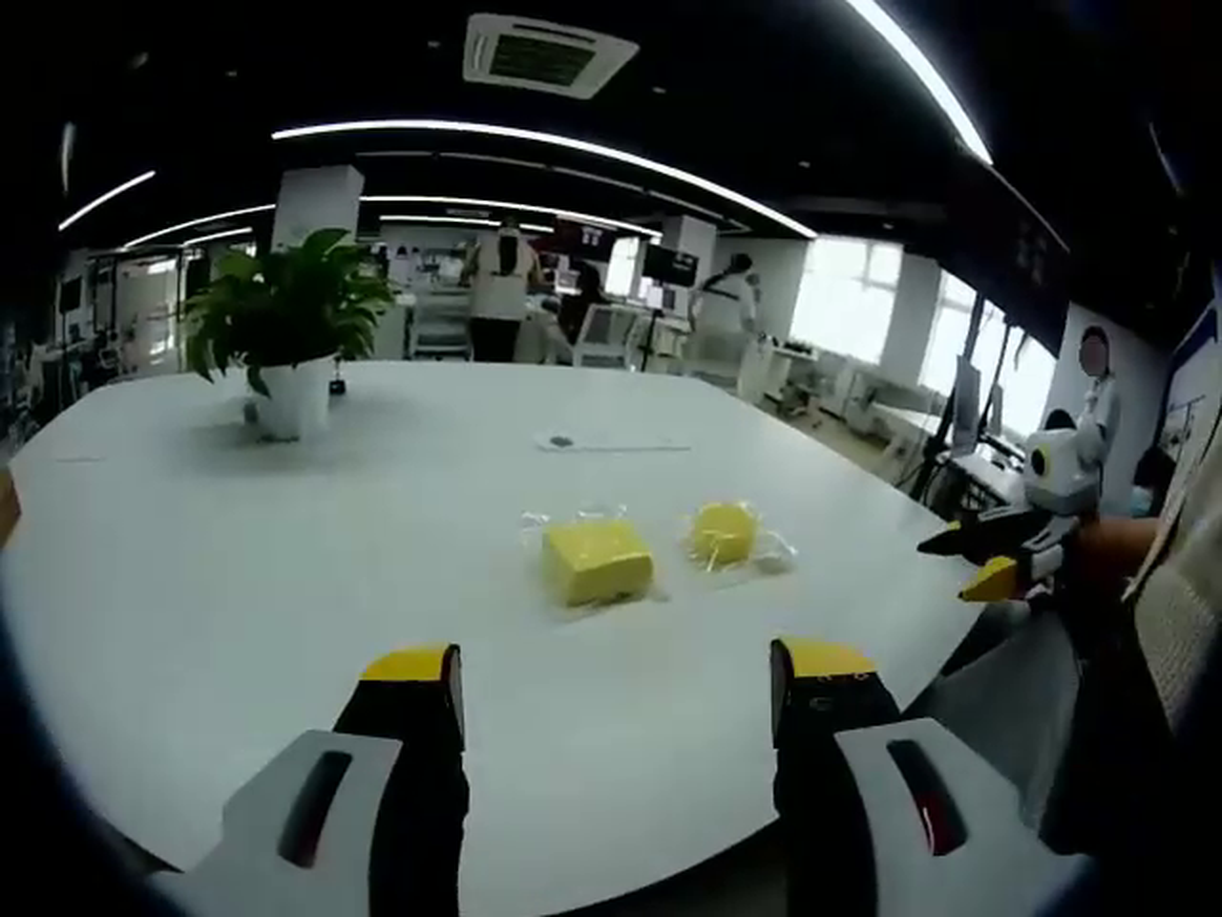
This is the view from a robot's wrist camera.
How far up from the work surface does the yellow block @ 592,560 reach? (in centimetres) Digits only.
4.2
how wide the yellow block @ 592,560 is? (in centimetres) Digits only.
10.1
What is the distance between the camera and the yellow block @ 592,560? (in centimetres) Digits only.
34.8
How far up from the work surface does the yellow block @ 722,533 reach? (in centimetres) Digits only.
4.0
